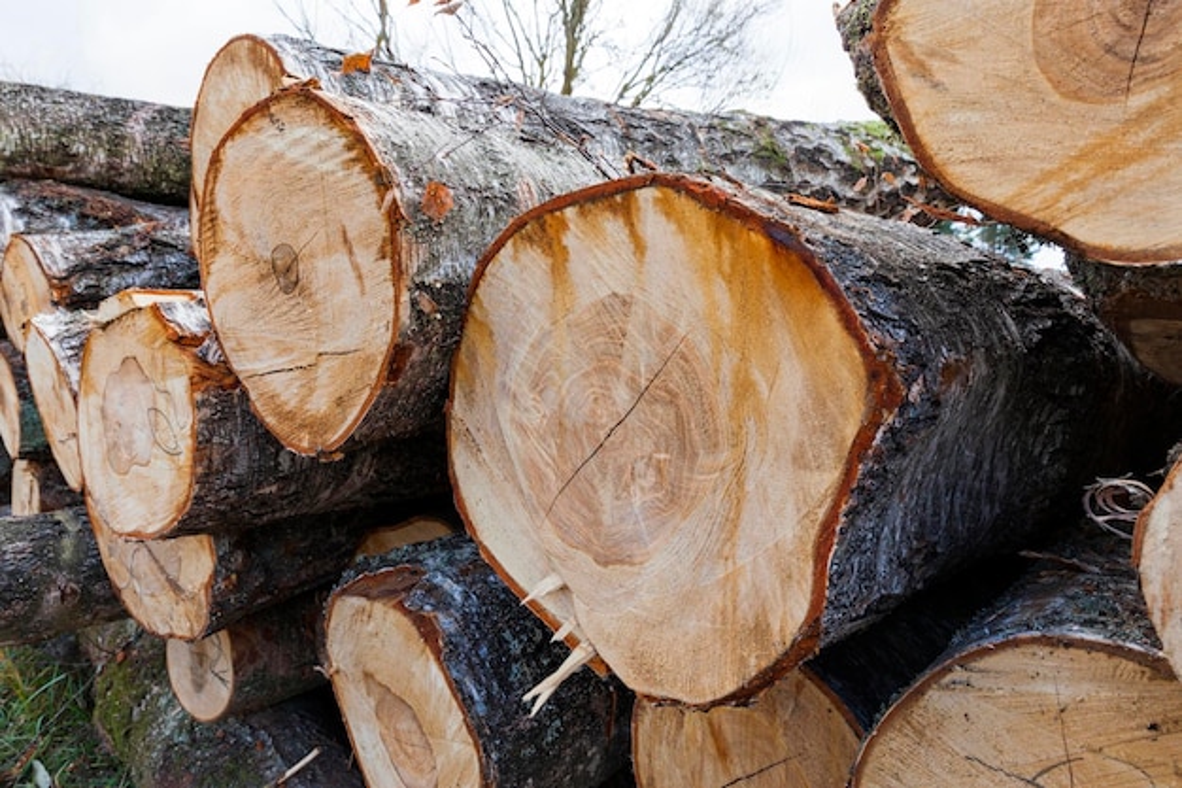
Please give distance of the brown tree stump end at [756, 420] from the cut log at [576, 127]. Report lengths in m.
approximately 0.94 meters
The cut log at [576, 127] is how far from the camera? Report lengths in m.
approximately 1.91 meters
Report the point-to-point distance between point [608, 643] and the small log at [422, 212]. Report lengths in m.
approximately 0.47 meters
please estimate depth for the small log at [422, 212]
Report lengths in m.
approximately 1.27 meters
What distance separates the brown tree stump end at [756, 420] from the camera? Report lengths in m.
approximately 1.09 meters
